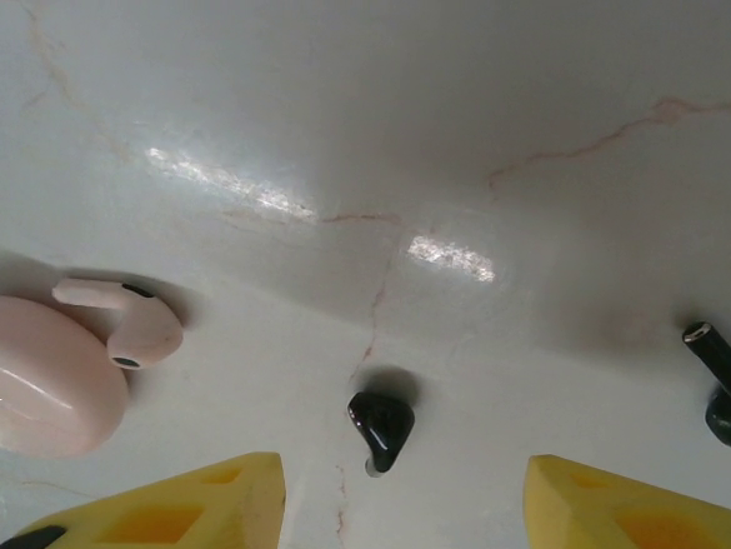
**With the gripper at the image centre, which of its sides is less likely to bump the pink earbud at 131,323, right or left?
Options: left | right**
right

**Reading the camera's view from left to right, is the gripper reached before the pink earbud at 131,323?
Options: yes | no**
no

